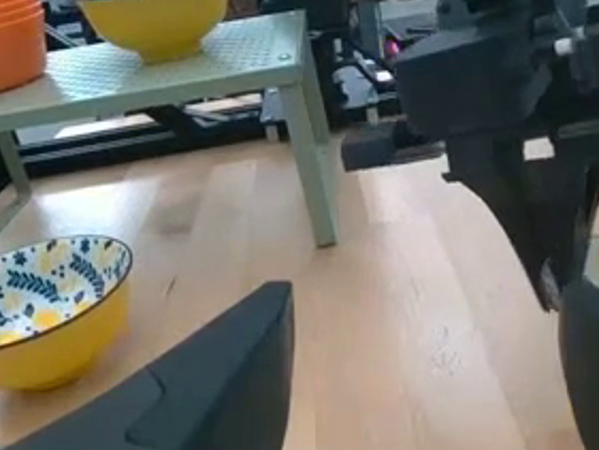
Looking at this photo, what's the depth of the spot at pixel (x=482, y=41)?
0.250 metres
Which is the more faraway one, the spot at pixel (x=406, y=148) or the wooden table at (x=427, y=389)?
the wooden table at (x=427, y=389)
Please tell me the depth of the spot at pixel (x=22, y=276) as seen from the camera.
0.505 metres
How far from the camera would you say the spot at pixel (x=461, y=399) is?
0.367 metres
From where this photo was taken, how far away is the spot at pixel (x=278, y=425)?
0.095 metres
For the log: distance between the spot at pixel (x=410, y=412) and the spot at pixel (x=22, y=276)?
0.297 metres
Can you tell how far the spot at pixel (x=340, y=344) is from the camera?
0.436 metres
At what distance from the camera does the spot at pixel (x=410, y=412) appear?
0.367 metres
